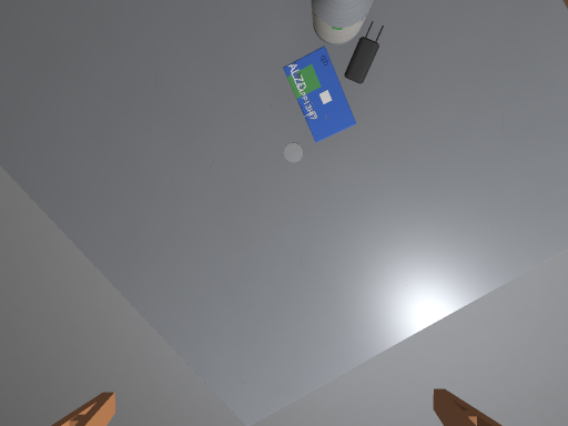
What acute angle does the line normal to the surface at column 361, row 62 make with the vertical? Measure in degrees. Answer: About 0°
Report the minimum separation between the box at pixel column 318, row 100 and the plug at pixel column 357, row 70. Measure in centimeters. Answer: About 1.0 cm
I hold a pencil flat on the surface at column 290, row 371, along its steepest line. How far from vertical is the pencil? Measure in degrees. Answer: About 90°
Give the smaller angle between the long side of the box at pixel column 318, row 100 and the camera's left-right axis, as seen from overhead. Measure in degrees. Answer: About 65°
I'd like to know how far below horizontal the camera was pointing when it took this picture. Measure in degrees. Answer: About 73°
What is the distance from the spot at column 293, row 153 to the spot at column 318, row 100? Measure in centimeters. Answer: About 7.6 cm
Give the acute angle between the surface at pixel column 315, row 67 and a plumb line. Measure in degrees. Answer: About 90°
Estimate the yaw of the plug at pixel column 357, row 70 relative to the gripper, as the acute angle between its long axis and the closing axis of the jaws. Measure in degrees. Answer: About 68°
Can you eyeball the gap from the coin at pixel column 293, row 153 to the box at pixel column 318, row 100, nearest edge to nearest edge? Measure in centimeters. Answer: About 2.0 cm
